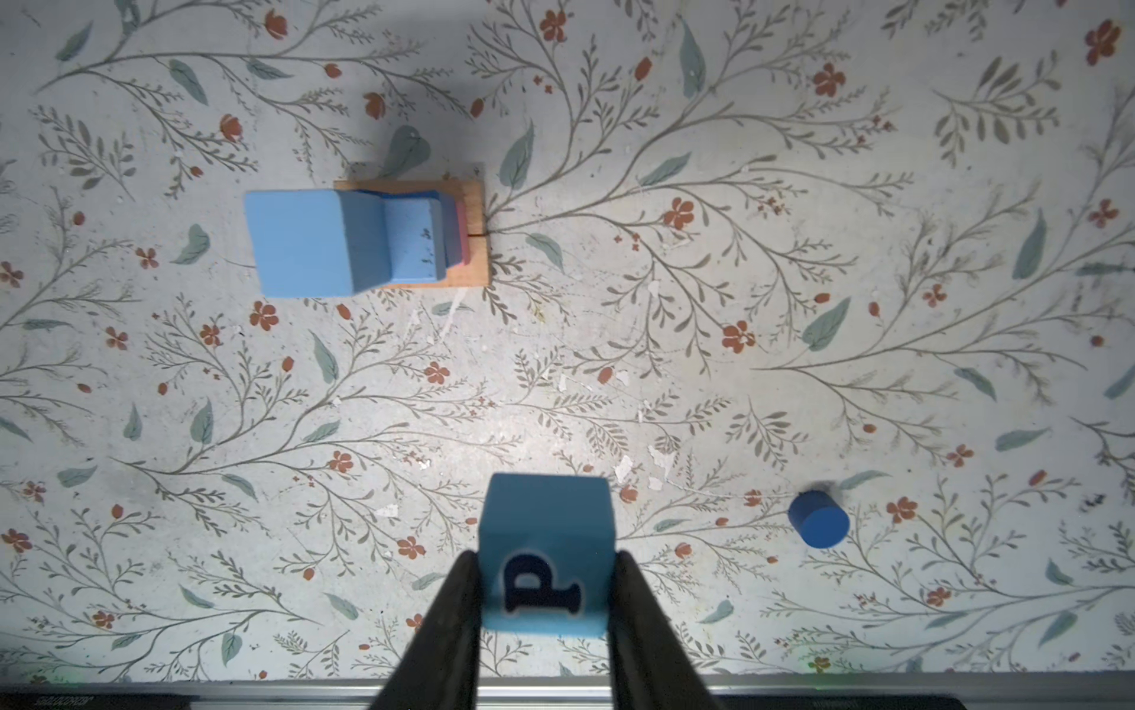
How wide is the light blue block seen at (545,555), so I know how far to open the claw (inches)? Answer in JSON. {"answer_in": 1.1}
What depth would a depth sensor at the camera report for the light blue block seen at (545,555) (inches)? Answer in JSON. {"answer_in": 3.2}
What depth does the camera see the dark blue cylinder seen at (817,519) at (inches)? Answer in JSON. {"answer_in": 9.8}
